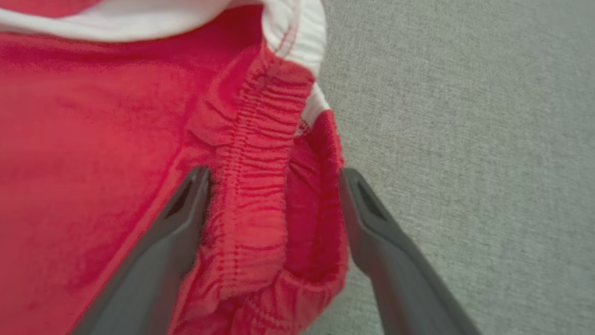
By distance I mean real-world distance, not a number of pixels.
A straight line from the point at (453, 196) to the point at (164, 284) would be 11.3 centimeters long.
A straight line from the point at (557, 113) to the point at (445, 164) would be 7.6 centimeters long.
A straight line from the point at (392, 241) to the point at (392, 132) would be 7.2 centimeters long.
Looking through the camera, the point at (392, 241) is about 8.0 centimeters away.
Of the point at (557, 113) and the point at (426, 216), the one nearer the lens is the point at (426, 216).
For the point at (164, 284) versus the point at (445, 164), closer to the camera is the point at (164, 284).
